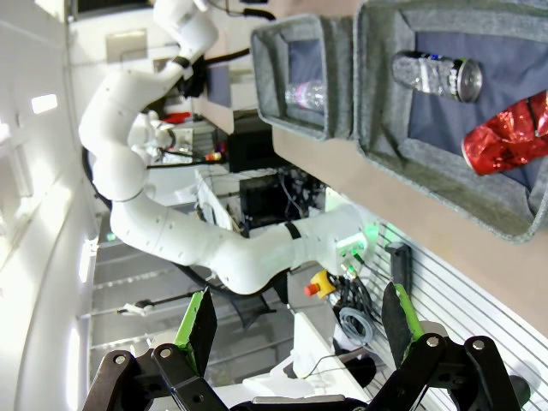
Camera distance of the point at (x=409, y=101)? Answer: ~39.5 centimeters
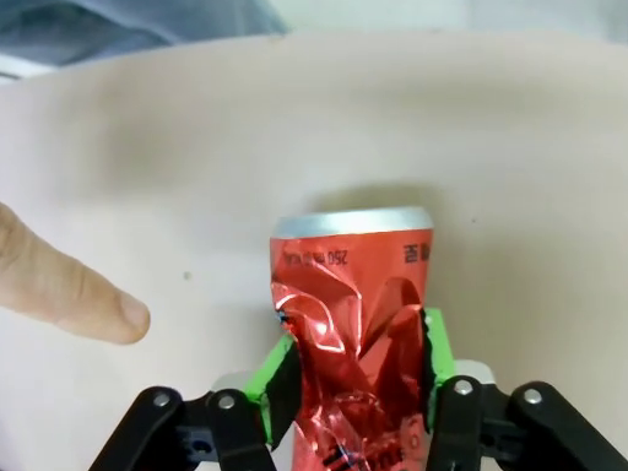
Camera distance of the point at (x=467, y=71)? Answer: ~14.9 centimeters
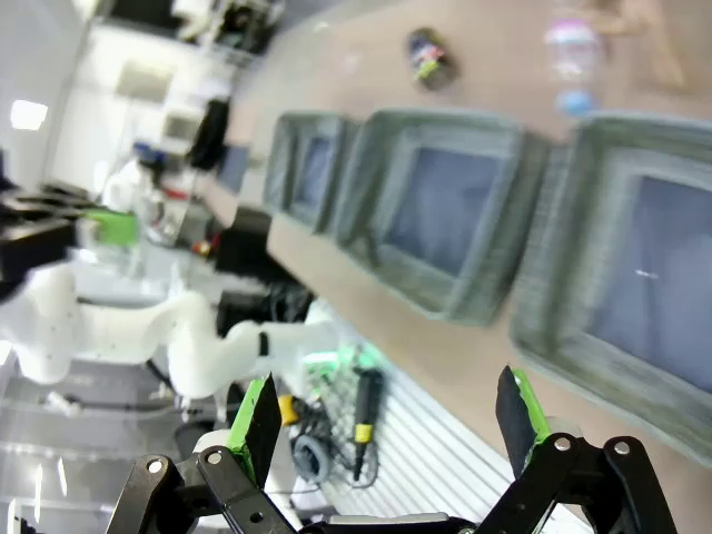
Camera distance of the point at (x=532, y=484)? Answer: ~8.6 centimeters
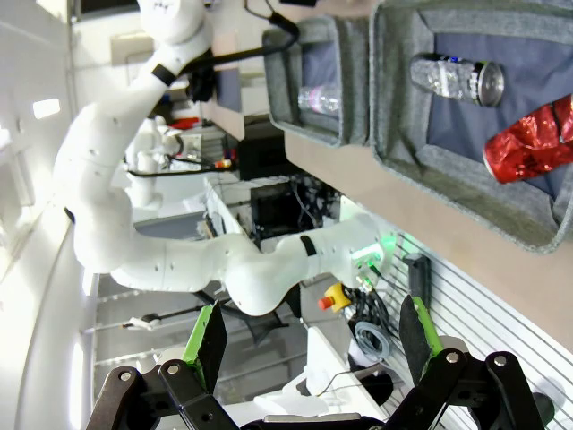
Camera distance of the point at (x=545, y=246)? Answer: ~21.4 centimeters
